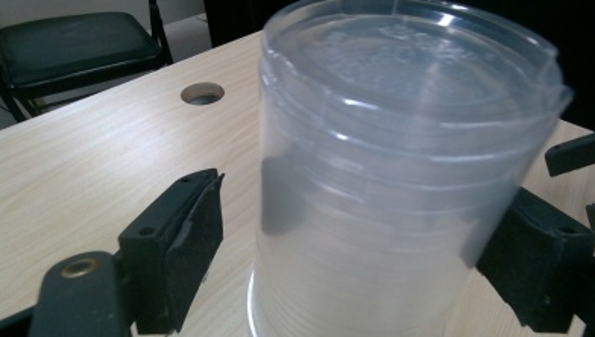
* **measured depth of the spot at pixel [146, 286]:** 2.7 in
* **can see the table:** yep
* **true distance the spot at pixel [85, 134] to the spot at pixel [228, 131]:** 5.4 in
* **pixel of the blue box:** not in frame
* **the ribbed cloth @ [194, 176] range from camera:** ribbed cloth not visible
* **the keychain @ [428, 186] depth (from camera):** no keychain in view
